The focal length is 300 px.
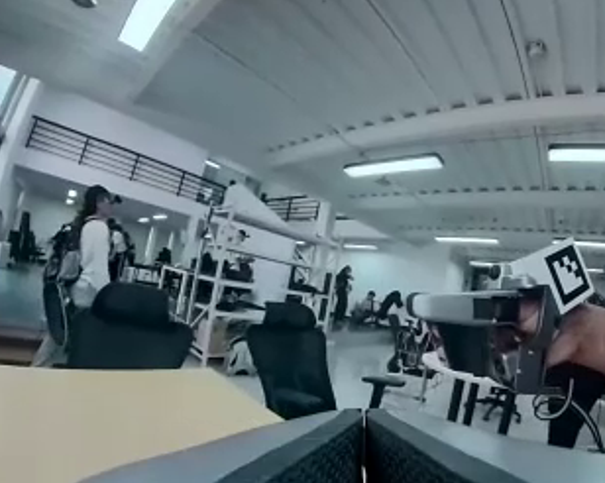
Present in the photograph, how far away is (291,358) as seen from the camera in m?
1.524

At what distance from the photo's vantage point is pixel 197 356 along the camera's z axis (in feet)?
11.124

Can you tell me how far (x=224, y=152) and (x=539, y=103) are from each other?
358.4 cm

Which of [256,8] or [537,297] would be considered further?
[256,8]

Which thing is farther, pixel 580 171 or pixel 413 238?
pixel 413 238

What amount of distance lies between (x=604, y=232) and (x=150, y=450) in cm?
564.8

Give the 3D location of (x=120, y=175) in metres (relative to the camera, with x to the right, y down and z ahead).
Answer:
(-3.490, -1.276, 5.395)

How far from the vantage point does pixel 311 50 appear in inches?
83.37

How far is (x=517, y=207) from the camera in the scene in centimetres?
346.8

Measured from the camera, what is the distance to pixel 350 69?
7.350ft

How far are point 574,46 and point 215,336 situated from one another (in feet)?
13.473

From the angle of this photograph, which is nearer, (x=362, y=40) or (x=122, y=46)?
(x=362, y=40)

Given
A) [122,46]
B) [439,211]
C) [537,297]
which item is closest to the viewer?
[537,297]

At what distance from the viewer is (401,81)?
7.230ft

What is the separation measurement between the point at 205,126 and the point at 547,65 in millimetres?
3619

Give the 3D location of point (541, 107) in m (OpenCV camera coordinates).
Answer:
(1.808, -1.110, 1.771)

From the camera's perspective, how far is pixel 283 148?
154.03 inches

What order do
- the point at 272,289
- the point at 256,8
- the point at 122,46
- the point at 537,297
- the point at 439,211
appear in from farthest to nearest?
1. the point at 272,289
2. the point at 439,211
3. the point at 122,46
4. the point at 256,8
5. the point at 537,297

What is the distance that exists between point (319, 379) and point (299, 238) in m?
2.887

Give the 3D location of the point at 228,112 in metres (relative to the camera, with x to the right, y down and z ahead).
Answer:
(-0.851, -1.446, 3.263)

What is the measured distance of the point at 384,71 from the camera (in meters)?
2.151

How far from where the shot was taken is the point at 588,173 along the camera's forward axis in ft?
7.853

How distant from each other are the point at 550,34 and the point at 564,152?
0.946 metres
